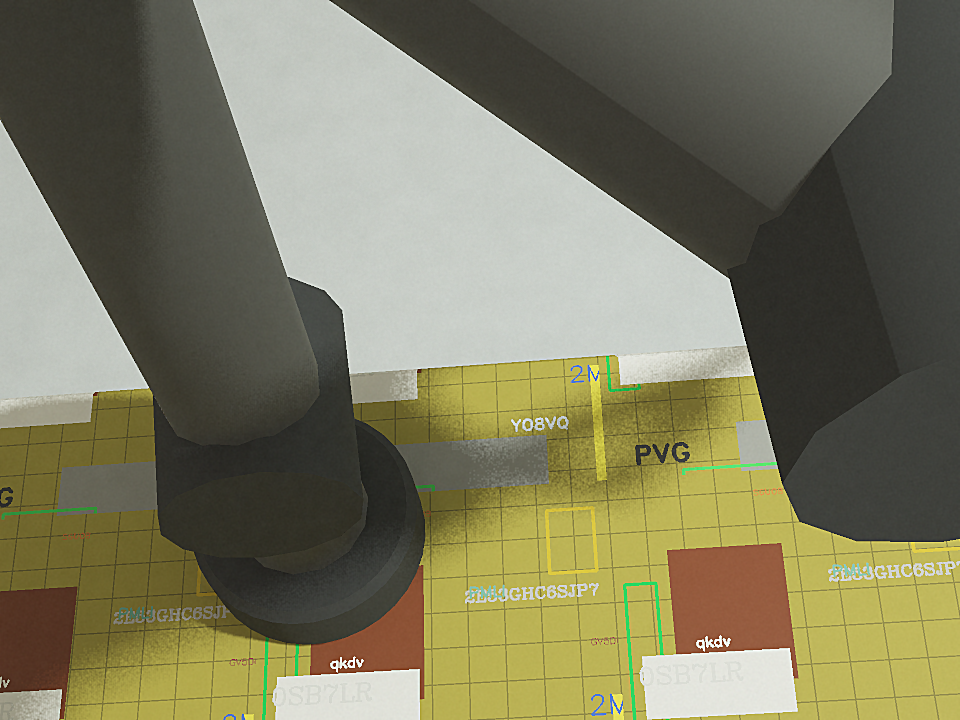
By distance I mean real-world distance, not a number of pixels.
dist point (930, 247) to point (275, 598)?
48 cm

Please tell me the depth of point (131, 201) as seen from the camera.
41 cm

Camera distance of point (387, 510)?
66 cm

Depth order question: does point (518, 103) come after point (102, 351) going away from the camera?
No

